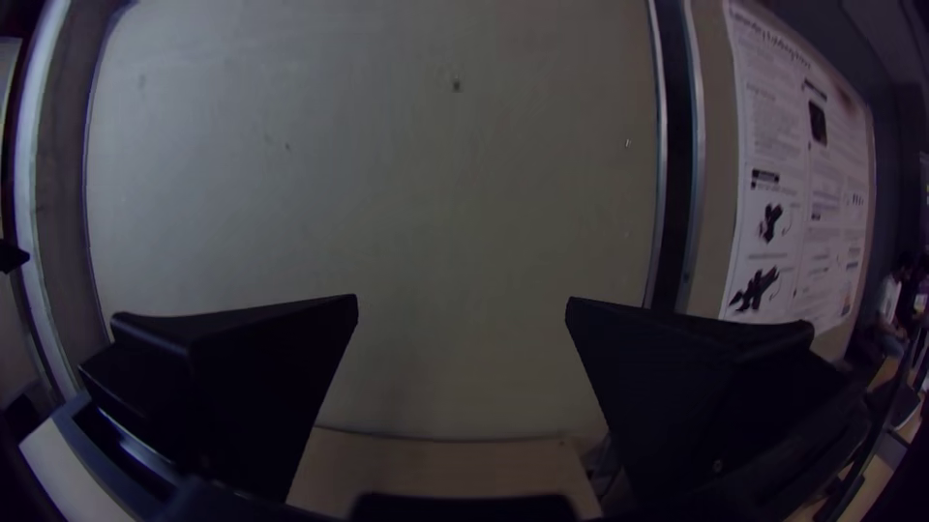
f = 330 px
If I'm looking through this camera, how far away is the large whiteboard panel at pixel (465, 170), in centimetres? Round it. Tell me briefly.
Depth: 52 cm.
